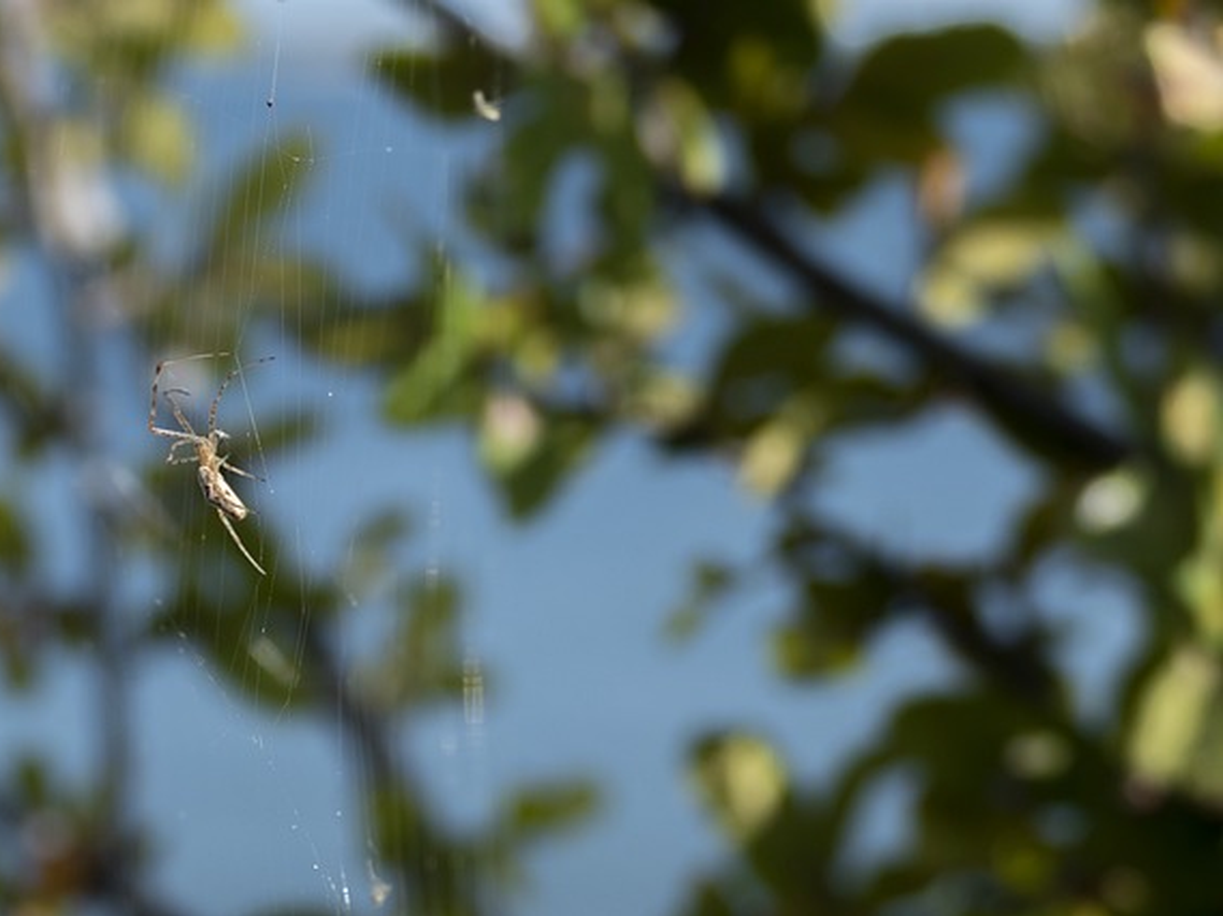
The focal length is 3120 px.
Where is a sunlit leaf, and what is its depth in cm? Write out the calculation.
Pixel: (983, 265)
Edge pixels: (923, 306), (1054, 224)
Size in the image = √((1054 - 923)² + (306 - 224)²) = 155 px
Physical size ≈ 2.9 cm
Depth = focal length · physical size / size in the image = 3120 · 2.9 / 155 = 58.4 cm
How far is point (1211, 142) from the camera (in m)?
0.53
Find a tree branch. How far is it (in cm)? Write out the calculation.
Pixel: (927, 342)
Edge pixels: (678, 196), (1116, 463)
Size in the image = √((1116 - 678)² + (463 - 196)²) = 513 px
Physical size ≈ 9.0 cm
Depth = focal length · physical size / size in the image = 3120 · 9.0 / 513 = 54.7 cm
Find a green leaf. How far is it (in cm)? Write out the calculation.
Pixel: (933, 69)
Edge pixels: (843, 97), (1022, 46)
Size in the image = √((1022 - 843)² + (97 - 46)²) = 186 px
Physical size ≈ 3.2 cm
Depth = focal length · physical size / size in the image = 3120 · 3.2 / 186 = 53.7 cm
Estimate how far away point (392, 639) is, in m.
0.66
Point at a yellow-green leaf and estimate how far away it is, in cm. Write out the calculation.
Pixel: (740, 781)
Edge pixels: (714, 736), (761, 828)
Size in the image = √((761 - 714)² + (828 - 736)²) = 103 px
Physical size ≈ 1.9 cm
Depth = focal length · physical size / size in the image = 3120 · 1.9 / 103 = 57.6 cm
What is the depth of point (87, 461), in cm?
63.7
